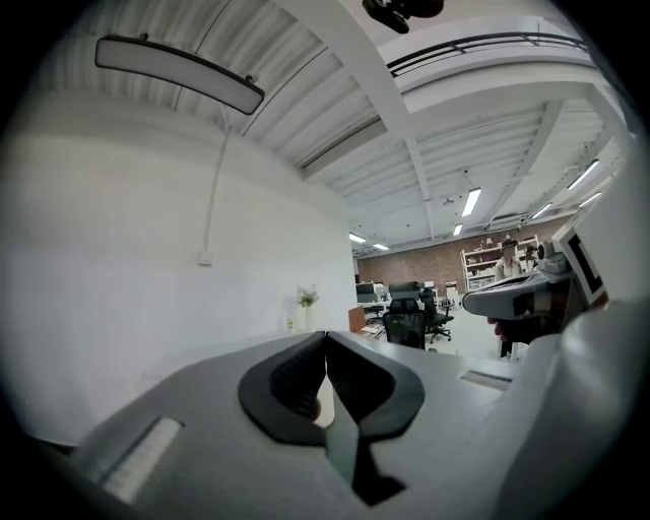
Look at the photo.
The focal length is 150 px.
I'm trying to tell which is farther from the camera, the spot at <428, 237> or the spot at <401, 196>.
The spot at <428, 237>.
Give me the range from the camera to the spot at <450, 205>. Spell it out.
Two hundred seventy-four centimetres.
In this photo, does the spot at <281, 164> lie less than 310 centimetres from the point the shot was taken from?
Yes.
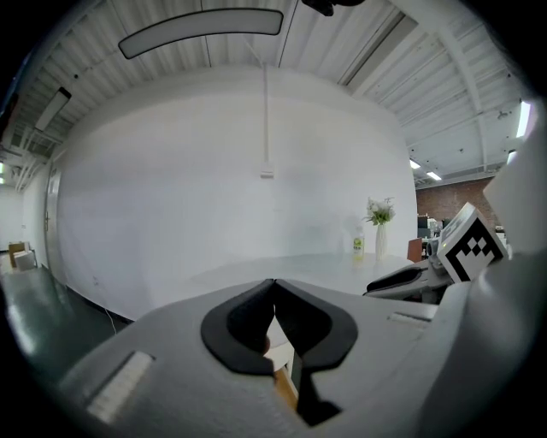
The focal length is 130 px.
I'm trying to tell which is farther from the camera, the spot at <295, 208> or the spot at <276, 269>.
The spot at <295, 208>.
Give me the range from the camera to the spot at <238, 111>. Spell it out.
Eighty-two centimetres.
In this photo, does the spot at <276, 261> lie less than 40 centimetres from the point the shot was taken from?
No.
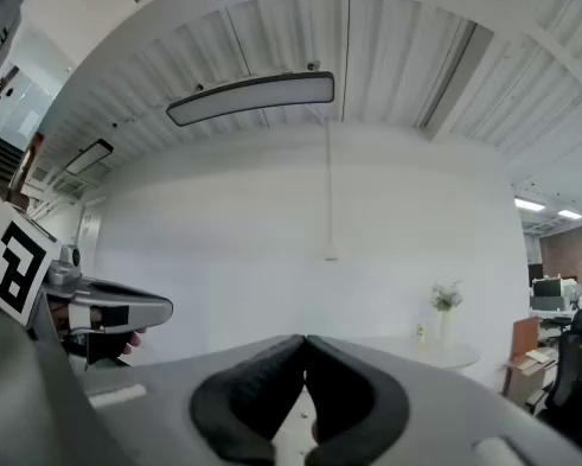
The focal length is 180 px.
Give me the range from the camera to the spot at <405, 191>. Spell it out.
One hundred twenty-six centimetres.
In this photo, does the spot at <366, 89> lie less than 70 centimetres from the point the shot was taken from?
No.
